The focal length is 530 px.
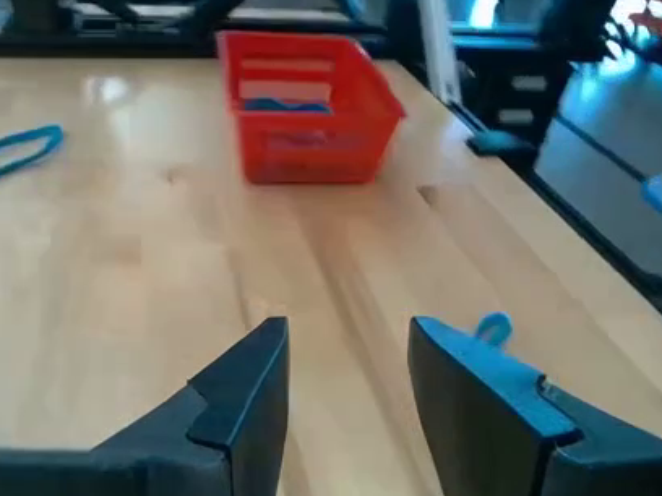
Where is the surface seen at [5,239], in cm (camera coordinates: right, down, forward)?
(-17.8, -0.5, 27.7)

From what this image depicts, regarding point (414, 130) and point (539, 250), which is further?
point (414, 130)

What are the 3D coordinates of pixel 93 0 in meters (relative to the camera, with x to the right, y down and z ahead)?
(-0.228, -0.237, 0.492)

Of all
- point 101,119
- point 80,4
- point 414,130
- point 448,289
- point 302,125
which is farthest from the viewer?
point 80,4

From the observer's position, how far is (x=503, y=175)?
0.406 meters

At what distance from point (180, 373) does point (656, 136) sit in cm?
291.4

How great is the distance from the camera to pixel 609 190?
2.094 m

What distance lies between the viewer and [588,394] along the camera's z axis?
0.249 meters

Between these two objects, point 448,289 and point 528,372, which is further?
point 448,289

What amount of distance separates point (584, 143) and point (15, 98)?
8.069ft

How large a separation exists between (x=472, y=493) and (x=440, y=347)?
0.023 m

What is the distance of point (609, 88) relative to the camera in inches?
120.00

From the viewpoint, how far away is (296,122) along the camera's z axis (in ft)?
1.046

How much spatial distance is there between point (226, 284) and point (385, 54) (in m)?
0.398

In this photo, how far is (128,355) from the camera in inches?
9.01

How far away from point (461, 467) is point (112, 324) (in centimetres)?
20.1

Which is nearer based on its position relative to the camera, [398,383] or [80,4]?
[398,383]

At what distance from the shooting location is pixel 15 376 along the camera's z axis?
211mm

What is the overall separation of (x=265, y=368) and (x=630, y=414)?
227mm

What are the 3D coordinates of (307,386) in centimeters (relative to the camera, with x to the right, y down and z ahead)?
(-1.1, 6.1, 23.0)

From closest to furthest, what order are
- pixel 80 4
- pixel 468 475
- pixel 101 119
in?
pixel 468 475
pixel 101 119
pixel 80 4

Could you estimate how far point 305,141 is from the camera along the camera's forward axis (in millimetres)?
332

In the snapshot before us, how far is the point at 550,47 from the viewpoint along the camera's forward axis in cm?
63.0
